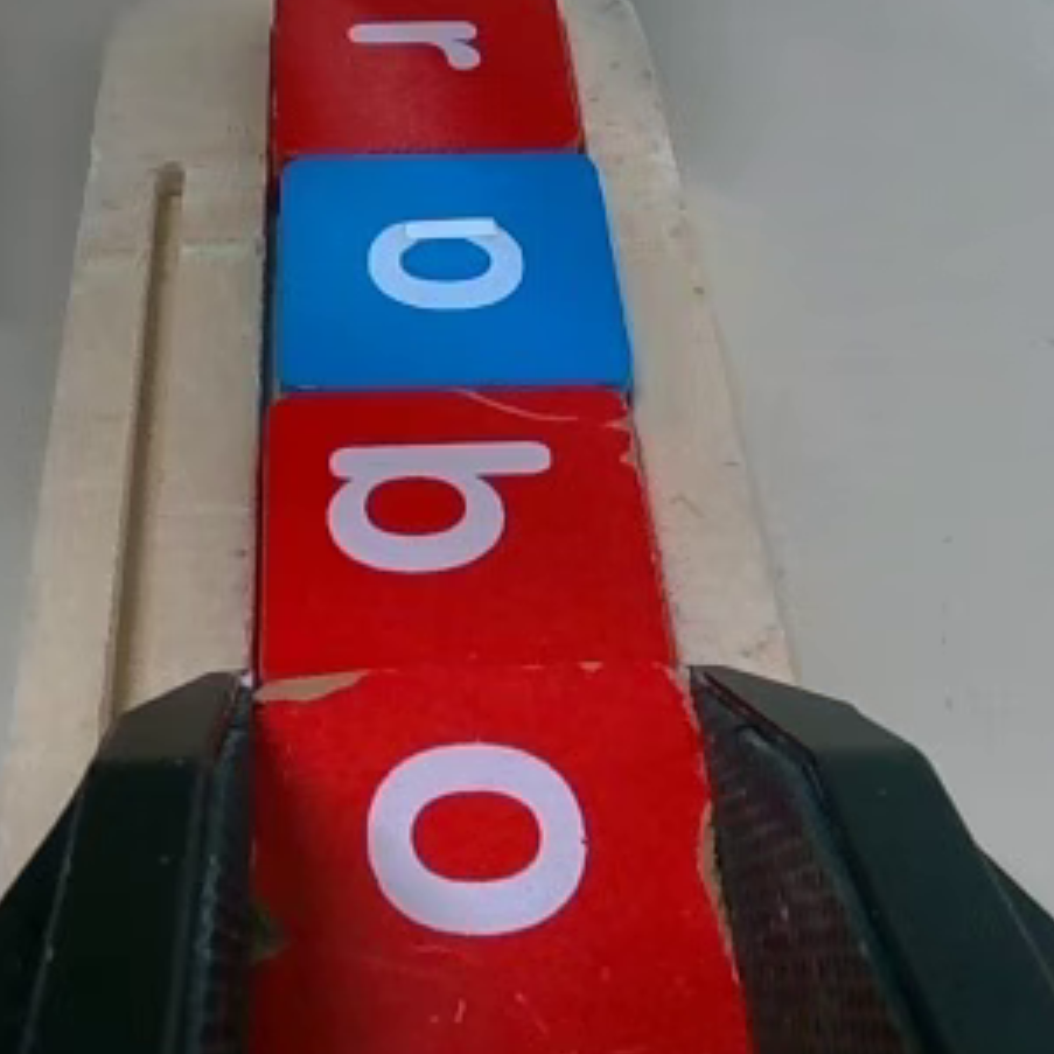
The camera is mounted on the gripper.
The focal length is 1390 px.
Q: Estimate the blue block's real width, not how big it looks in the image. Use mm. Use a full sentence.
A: The real width of the blue block is roughly 30 millimeters.
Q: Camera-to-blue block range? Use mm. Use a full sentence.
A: The blue block lies at roughly 123 millimeters from the camera.
